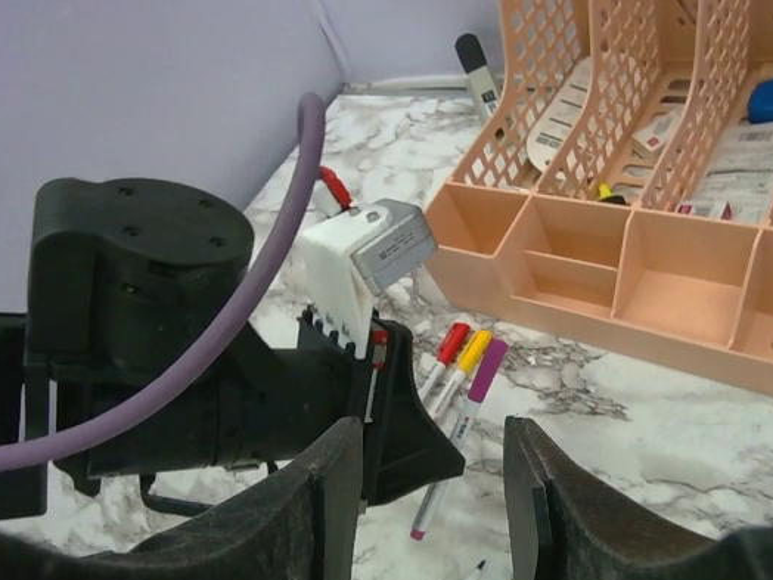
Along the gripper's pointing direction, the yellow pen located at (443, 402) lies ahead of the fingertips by 184 mm.
